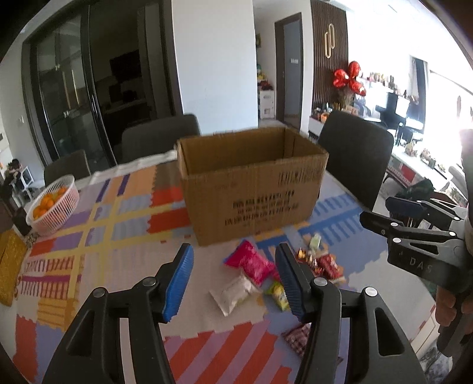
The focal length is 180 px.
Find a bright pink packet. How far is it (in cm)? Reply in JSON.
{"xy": [251, 261], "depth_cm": 25.7}
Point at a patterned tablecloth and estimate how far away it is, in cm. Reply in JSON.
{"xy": [97, 236], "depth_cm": 34.2}
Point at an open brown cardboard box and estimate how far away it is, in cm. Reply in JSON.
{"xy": [254, 192], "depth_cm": 26.3}
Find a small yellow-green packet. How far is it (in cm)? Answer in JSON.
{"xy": [278, 297], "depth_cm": 22.8}
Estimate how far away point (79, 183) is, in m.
0.562
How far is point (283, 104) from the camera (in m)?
3.194
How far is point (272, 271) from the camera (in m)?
0.267
